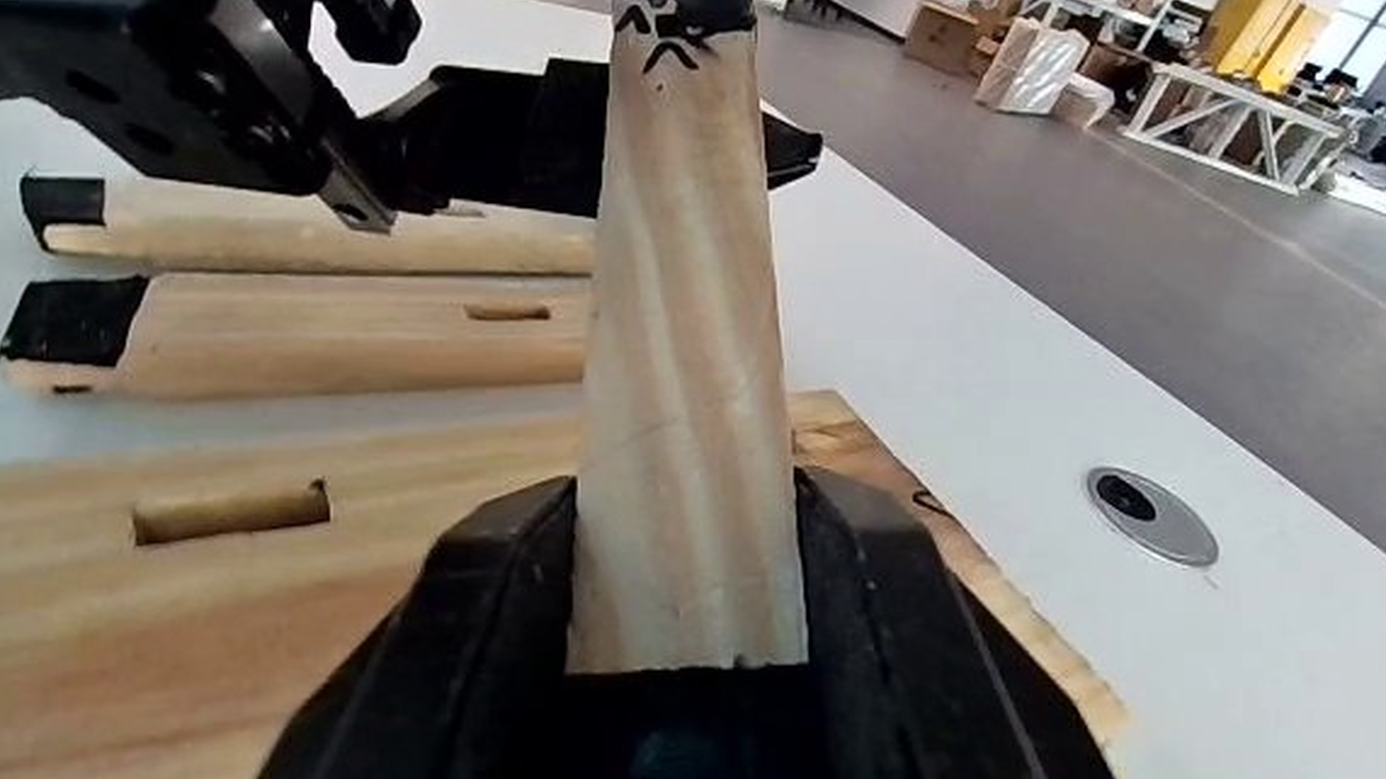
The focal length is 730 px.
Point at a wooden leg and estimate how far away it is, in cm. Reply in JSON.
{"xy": [685, 513], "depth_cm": 9.2}
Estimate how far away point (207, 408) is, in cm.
22.6
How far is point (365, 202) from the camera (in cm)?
14.5
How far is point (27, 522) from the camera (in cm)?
15.5
